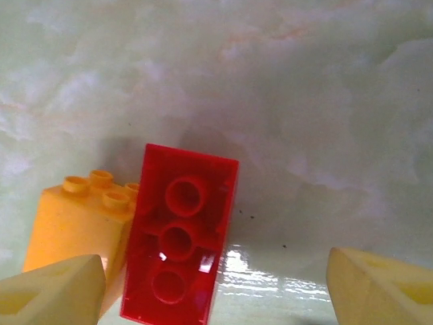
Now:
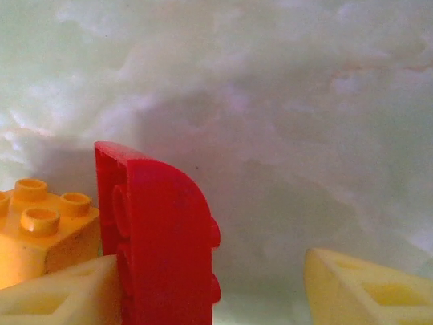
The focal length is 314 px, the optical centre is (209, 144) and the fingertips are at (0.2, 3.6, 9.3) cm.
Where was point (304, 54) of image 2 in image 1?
[199, 34]
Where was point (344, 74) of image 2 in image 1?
[228, 45]
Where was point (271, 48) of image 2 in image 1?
[176, 31]
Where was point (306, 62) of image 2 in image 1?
[201, 39]
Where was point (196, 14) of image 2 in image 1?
[123, 11]
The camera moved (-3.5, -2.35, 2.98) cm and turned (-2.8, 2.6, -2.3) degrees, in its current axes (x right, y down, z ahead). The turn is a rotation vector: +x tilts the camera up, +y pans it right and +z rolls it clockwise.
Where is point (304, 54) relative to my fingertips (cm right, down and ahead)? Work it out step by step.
Match in image 1: (199, 34)
Lens distortion: small
With the camera's turn undone = (199, 34) rotated by (2.8, -2.6, 2.3) degrees = (189, 16)
Shift in x = 189 - 304 = -115 px
Pixels from centre = 189 - 209 = -20 px
Depth = (focal length * move right - pixels from centre * move ahead) / shift = (314 * (-3.5) - (-20) * 2.98) / (-115) = (-1099 - (-59.6)) / (-115) = -1039.4 / (-115) = 9.0 cm
Right of the camera = (x - centre x) * depth / focal length = (304 - 209) * 9.0 / 314 = 2.7 cm
Down from the camera = (y - centre y) * depth / focal length = (54 - 144) * 9.0 / 314 = -2.6 cm
From the fingertips = (right, down, depth) - fingertips = (2.7, -2.6, 9.0) - (0.2, 3.6, 9.3) = (2.5, -6.2, -0.3) cm
Between the fingers? no
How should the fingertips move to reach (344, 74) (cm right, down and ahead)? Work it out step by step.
Match in image 1: (228, 45)
Lens distortion: small
With the camera's turn undone = (228, 45) rotated by (2.8, -2.6, 2.3) degrees = (218, 29)
Shift in x = 218 - 344 = -126 px
Pixels from centre = 218 - 209 = 9 px
Depth = (focal length * move right - pixels from centre * move ahead) / shift = (314 * (-3.5) - 9 * 2.98) / (-126) = (-1099 - 26.82) / (-126) = -1125.82 / (-126) = 8.9 cm
Right of the camera = (x - centre x) * depth / focal length = (344 - 209) * 8.9 / 314 = 3.8 cm
Down from the camera = (y - centre y) * depth / focal length = (74 - 144) * 8.9 / 314 = -2.0 cm
From the fingertips = (right, down, depth) - fingertips = (3.8, -2.0, 8.9) - (0.2, 3.6, 9.3) = (3.6, -5.6, -0.4) cm
Between the fingers? no
